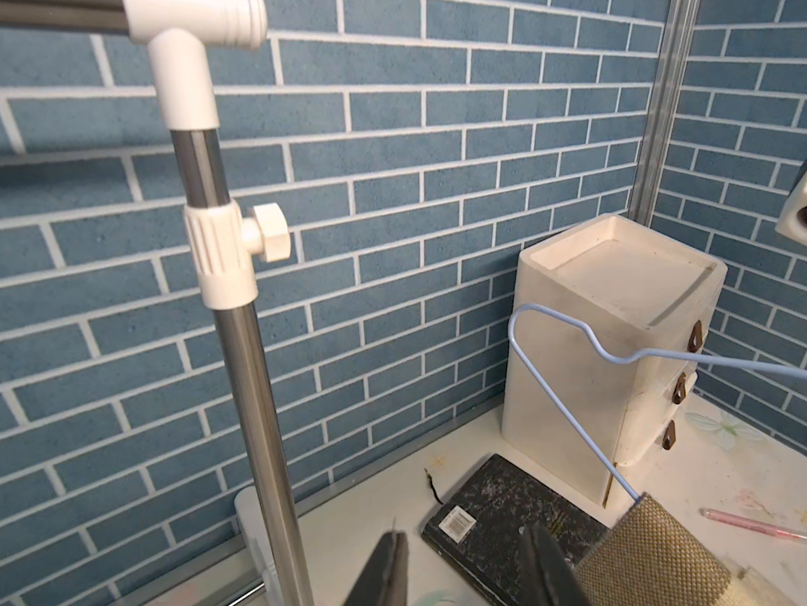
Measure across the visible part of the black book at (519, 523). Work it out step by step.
Physical span ≈ 14.8 cm
Edge pixels: (467, 579), (551, 489)
Apparent span = √((551 − 467)² + (579 − 489)²) = 123 px
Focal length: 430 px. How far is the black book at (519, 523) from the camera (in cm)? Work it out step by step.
Distance = focal length × physical span ÷ apparent span = 430 × 14.8 ÷ 123 = 51.7 cm
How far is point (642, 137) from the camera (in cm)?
77.2
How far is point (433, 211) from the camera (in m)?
0.543
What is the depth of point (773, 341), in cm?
72.4
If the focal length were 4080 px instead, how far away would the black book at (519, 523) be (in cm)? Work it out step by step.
Distance = focal length × physical span ÷ apparent span = 4080 × 14.8 ÷ 123 = 490.9 cm
